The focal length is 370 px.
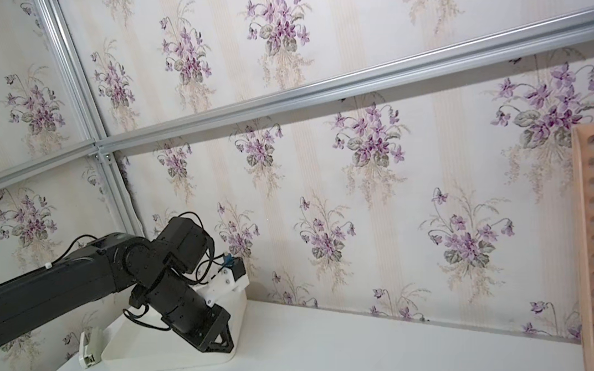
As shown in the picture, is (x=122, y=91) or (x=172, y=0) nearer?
(x=172, y=0)

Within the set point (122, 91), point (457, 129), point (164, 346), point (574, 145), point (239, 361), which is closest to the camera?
point (574, 145)

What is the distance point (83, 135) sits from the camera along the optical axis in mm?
871

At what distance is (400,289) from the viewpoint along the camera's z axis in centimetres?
70.3

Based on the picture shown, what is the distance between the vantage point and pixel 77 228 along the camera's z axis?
2.734ft

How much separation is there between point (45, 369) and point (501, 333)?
2.904ft

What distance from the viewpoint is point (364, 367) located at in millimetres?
583

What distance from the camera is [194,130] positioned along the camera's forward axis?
0.714m

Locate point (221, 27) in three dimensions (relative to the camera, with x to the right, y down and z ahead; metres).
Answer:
(-0.138, -0.265, 0.656)

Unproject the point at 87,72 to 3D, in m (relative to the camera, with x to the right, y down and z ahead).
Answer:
(-0.510, -0.257, 0.845)

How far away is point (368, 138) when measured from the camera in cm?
62.7

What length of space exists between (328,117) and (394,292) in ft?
1.053

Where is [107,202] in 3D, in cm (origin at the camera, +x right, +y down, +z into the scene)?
(-49.3, 4.2, 91.0)

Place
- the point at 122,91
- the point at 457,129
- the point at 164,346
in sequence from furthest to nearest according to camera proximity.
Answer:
the point at 122,91, the point at 164,346, the point at 457,129

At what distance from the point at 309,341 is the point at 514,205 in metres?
0.373

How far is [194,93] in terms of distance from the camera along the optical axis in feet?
2.403

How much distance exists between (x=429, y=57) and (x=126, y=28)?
60.3 centimetres

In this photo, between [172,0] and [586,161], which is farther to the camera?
[172,0]

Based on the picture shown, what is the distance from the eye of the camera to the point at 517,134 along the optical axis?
541 millimetres

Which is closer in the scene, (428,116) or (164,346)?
(428,116)

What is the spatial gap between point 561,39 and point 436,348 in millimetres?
411

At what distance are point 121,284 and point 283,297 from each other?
43.7 cm

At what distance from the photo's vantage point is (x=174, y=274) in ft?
1.714
